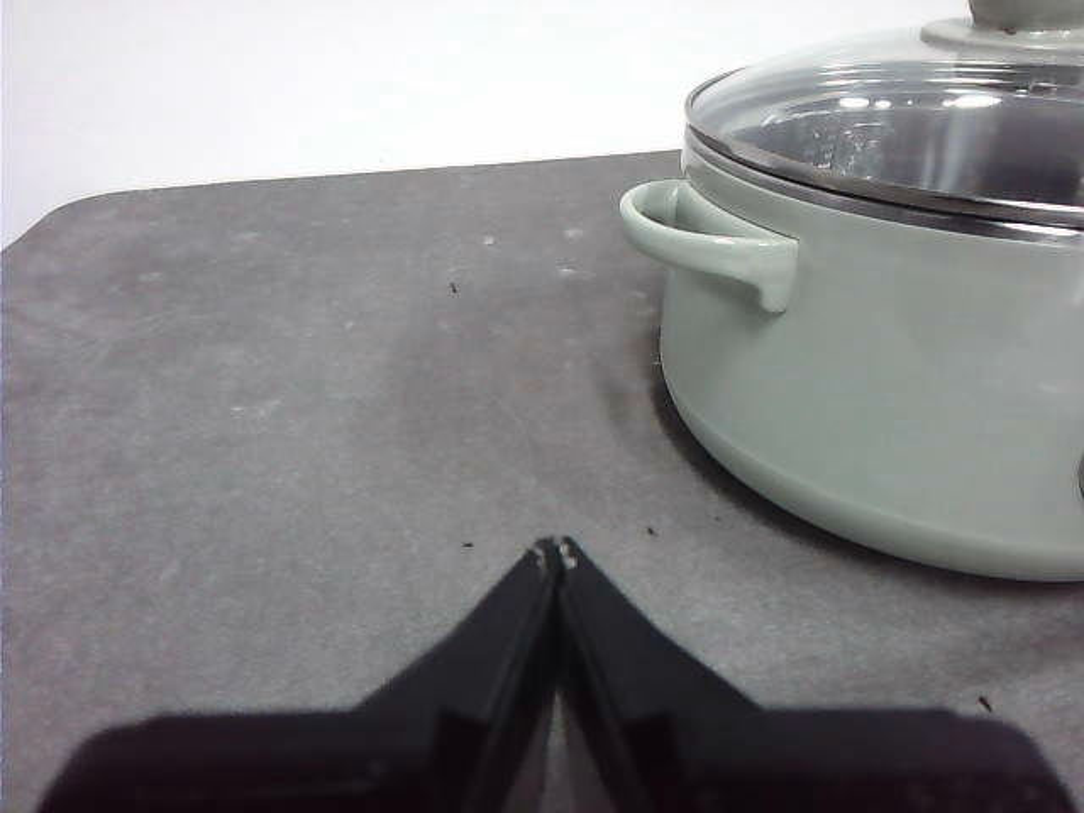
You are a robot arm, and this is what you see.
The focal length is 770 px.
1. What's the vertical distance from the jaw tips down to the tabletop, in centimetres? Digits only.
11.3
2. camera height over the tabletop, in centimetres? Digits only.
20.8
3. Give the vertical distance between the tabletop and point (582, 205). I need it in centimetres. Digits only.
0.0
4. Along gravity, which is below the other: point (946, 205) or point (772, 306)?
point (772, 306)
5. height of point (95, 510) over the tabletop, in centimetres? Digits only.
0.0
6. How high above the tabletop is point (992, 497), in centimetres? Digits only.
5.2
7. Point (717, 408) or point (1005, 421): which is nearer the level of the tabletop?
point (717, 408)
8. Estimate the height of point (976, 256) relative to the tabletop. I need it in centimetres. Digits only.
12.6
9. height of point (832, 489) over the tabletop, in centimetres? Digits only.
3.9
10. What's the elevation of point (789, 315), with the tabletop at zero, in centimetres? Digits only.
9.6
